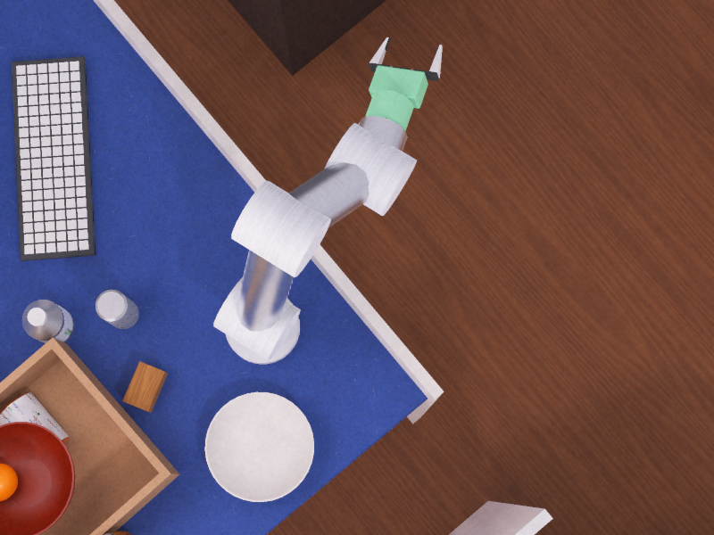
The keyboard at column 53, row 159 is less than 3.7 meters from camera, true? (Y/N)
Y
Depth to the can at column 117, row 309, please. No need to be exact.
about 2.4 meters
What is the depth value of the bowl at column 259, row 447? No need to be exact.
about 2.5 meters
